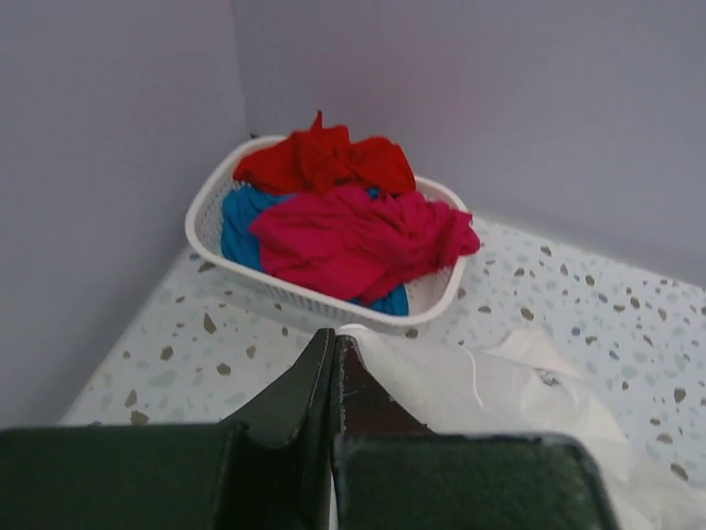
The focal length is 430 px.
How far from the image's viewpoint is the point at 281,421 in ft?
0.247

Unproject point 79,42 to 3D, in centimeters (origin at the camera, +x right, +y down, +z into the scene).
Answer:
(-25.8, -20.8, 39.1)

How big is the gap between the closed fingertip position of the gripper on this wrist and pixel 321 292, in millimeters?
373

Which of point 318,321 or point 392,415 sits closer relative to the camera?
point 392,415

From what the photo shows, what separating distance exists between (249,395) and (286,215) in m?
0.229

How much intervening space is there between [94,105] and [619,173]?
2.138ft

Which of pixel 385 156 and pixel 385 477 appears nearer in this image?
pixel 385 477

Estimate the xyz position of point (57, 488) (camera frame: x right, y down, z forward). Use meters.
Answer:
(-0.022, 0.016, 0.031)

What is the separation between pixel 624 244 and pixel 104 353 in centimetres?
77.2

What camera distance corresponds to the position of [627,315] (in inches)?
24.69

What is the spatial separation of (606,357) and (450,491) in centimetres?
65.7

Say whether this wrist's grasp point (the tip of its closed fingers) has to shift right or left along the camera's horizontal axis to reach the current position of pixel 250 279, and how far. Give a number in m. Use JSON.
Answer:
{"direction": "left", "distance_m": 0.131}

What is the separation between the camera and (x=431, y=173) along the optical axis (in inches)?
27.69

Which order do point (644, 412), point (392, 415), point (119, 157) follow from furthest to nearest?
1. point (644, 412)
2. point (119, 157)
3. point (392, 415)

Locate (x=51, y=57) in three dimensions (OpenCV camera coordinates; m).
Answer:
(-0.269, -0.183, 0.370)

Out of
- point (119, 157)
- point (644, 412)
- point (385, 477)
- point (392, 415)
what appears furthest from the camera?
point (644, 412)

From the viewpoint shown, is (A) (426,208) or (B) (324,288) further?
(A) (426,208)

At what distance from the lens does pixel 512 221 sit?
0.706 meters

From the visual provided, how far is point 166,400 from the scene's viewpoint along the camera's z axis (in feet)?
1.661

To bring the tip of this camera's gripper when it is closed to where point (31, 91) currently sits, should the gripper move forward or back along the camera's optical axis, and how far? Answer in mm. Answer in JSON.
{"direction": "forward", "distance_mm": 216}

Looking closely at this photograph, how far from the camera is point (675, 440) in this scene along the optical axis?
533 millimetres

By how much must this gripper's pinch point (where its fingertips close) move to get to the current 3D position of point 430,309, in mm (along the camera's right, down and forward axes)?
(91, 24, 355)

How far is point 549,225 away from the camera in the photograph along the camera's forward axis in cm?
69.6

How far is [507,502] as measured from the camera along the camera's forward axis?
0.100 feet

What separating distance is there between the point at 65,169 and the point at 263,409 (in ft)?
1.489

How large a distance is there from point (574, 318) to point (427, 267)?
0.228 meters

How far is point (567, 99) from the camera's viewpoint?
53.7 centimetres
